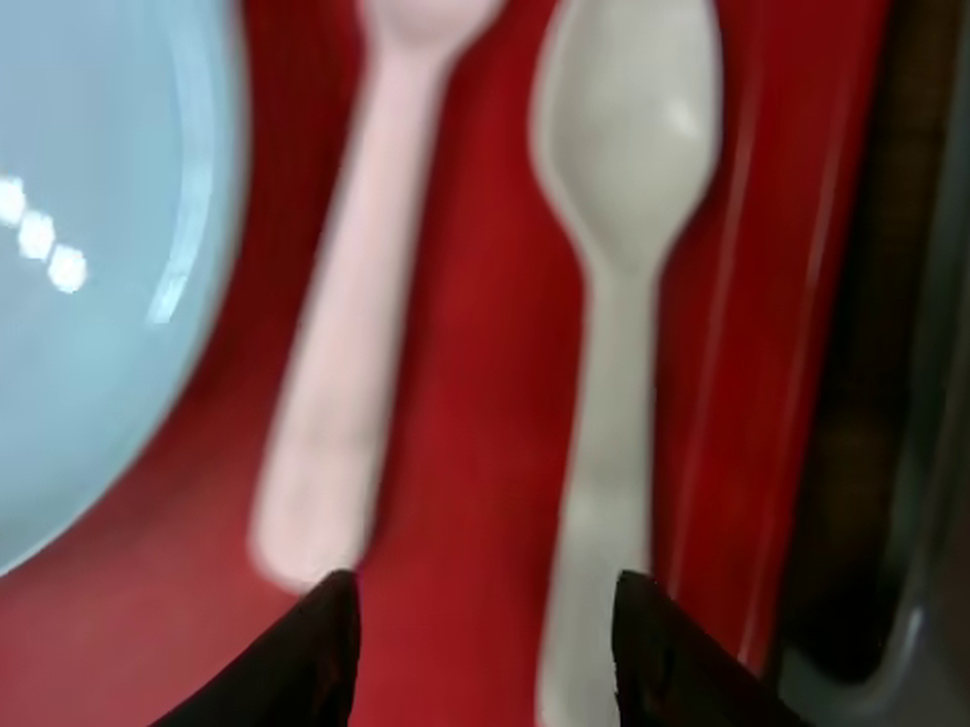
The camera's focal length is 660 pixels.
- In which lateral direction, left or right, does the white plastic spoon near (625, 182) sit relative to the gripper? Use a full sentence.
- The white plastic spoon near (625, 182) lies to the gripper's right.
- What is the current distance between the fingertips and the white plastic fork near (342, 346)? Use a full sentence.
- The Euclidean distance from the gripper fingertips to the white plastic fork near (342, 346) is 6 cm.
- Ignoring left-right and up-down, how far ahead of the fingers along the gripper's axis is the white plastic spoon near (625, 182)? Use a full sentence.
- Moving straight along its axis, the tool tip reaches the level of the white plastic spoon near (625, 182) after 5 cm.
